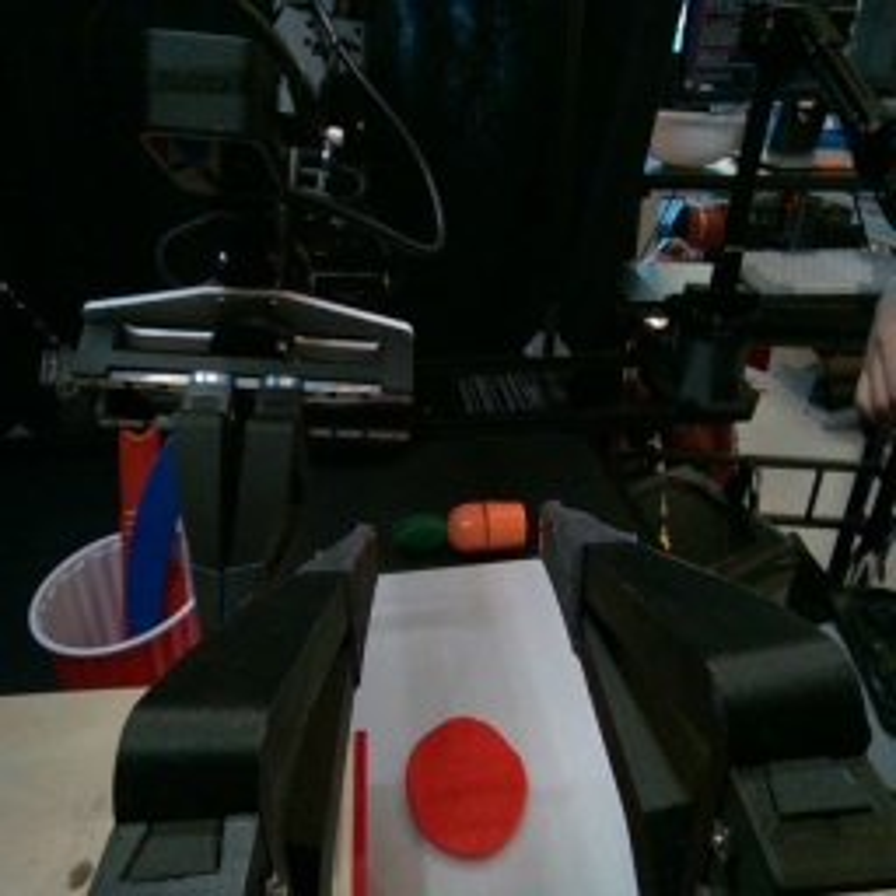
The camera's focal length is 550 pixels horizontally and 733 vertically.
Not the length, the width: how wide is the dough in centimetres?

My estimate is 7.6 centimetres.

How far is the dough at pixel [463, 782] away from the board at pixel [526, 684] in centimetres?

The distance is about 9.1 centimetres.

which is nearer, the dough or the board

The dough is nearer.

